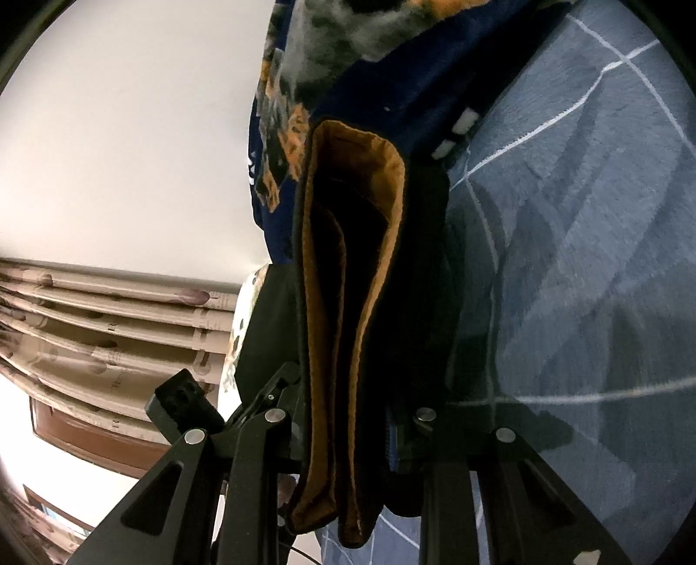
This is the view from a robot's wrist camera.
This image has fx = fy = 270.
What is the depth value of the spot at pixel column 493, row 269 in inches? Number only. Answer: 4.7
What's the length of the vector from the spot at pixel column 257, row 177 to the spot at pixel column 447, row 345 in inches? Number only. Answer: 13.4
What depth would a depth sensor at the camera report for the spot at pixel column 405, row 420 in inches? Number only. Answer: 3.1
Report the depth value at the spot at pixel column 518, row 205. I need it in inches. Number only. Answer: 4.1
depth of the spot at pixel column 257, row 177
I need it in inches. Number only. Answer: 13.7
Looking at this photo, is the spot at pixel column 241, row 200 farther from the camera than the spot at pixel column 447, row 345? Answer yes or no. Answer: yes
